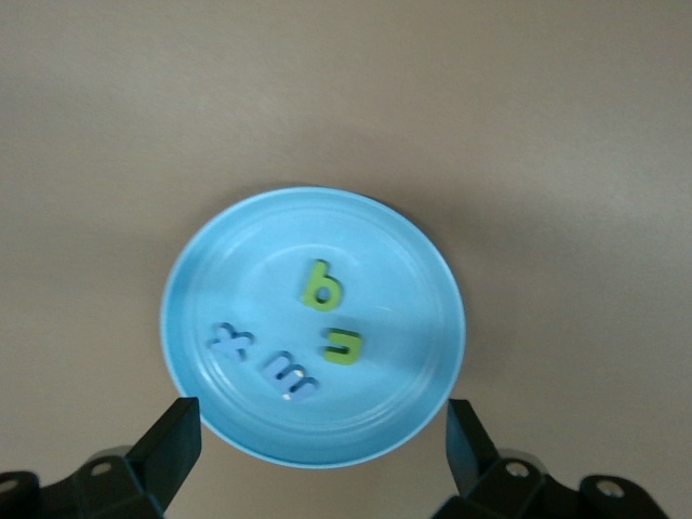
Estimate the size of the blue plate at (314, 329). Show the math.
Actual size ≈ 19.7 cm
Edges: (161, 327), (464, 327)
Apparent size = 464 − 161 = 303 px
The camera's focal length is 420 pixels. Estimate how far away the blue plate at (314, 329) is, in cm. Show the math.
Depth = focal length × actual size ÷ apparent size = 420 × 19.7 ÷ 303 = 27.3 cm
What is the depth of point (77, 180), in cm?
27.8
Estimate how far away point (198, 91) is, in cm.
26.4
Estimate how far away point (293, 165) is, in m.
0.274
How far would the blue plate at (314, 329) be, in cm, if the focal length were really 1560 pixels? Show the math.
Depth = focal length × actual size ÷ apparent size = 1560 × 19.7 ÷ 303 = 101.4 cm
